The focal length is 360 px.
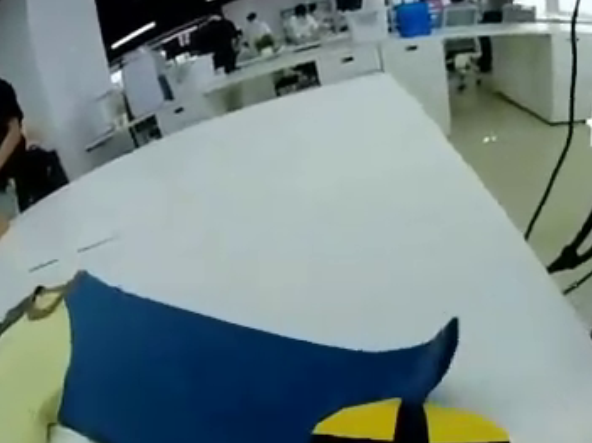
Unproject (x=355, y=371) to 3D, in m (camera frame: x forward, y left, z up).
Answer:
(0.156, -0.025, -0.070)

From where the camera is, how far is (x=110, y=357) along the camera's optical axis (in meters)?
0.241

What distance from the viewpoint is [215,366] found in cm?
20.1

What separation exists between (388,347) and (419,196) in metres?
0.167

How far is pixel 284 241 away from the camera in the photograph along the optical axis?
31.4 centimetres

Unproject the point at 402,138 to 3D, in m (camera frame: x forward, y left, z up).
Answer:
(0.441, -0.134, 0.109)

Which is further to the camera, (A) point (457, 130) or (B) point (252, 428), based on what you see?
(A) point (457, 130)

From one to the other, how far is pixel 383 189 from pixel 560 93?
8.218 ft

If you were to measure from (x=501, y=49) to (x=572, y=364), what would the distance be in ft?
10.843

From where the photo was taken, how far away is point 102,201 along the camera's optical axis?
69.0 centimetres

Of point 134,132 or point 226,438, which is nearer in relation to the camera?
point 226,438

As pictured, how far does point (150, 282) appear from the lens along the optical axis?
338 mm

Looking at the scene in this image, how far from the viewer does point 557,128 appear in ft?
6.537

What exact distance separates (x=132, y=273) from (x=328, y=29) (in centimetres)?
540.9

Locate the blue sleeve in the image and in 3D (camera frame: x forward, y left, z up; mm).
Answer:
[220,383], at (189, 48, -90)

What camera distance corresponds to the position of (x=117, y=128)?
8.131ft

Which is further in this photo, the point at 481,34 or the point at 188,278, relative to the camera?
the point at 481,34

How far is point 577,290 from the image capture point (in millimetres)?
941
